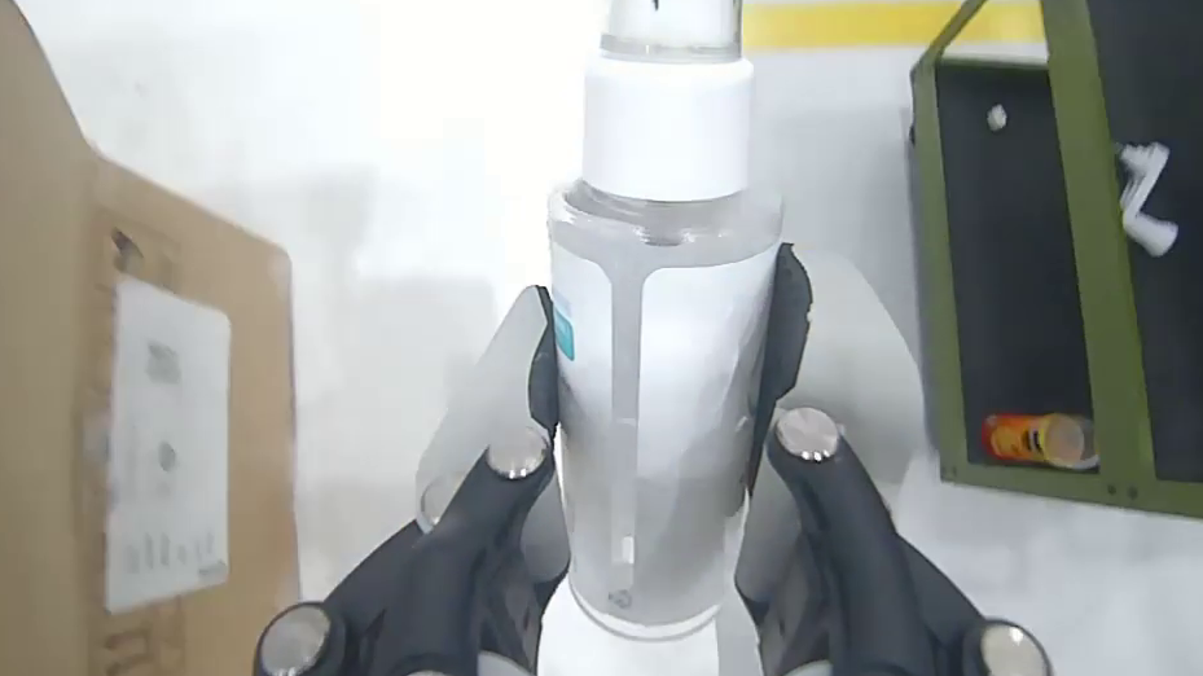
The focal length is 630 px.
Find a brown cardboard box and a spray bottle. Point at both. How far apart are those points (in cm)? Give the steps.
Brown cardboard box: pixel (136, 455), depth ≈ 23.6 cm
Spray bottle: pixel (666, 246), depth ≈ 9.2 cm
Gap across the image ≈ 22.0 cm
Depth gap = 23.6 - 9.2 = 14.4 cm
Total distance = √(gap across the image² + depth gap²) = √(22.0² + 14.4²) = 26.3 cm
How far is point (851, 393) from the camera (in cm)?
9.6
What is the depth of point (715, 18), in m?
0.088
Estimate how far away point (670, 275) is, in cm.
9.4
